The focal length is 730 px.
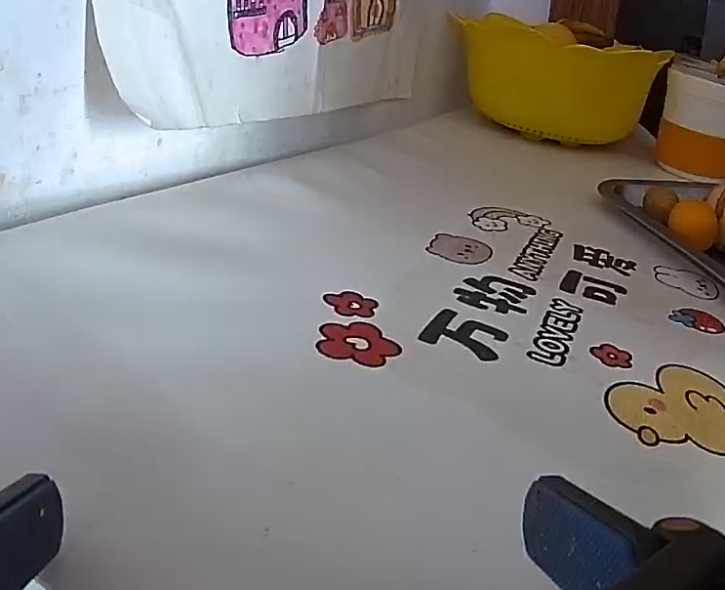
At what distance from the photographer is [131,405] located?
0.624ft

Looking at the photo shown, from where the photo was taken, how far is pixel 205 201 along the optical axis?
339 mm

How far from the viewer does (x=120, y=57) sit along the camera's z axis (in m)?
0.289

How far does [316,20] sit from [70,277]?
256 mm

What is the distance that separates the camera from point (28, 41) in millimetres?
251

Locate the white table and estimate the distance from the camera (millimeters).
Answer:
(190, 332), 233 millimeters

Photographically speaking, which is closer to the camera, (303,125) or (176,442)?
(176,442)

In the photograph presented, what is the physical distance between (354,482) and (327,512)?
0.015 metres

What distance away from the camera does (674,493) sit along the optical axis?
200 mm

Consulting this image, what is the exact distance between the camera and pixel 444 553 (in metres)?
0.169

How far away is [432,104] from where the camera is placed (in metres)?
0.651

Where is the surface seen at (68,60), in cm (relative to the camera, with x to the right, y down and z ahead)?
(-12.0, -9.9, 27.3)

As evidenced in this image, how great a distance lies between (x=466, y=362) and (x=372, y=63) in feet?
1.037

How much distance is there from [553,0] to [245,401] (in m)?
0.661

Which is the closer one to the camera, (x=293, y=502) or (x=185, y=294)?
(x=293, y=502)

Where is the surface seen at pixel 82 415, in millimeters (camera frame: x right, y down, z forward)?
(-74, 32, 179)

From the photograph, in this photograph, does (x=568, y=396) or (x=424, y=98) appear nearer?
(x=568, y=396)

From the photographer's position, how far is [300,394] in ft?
0.727
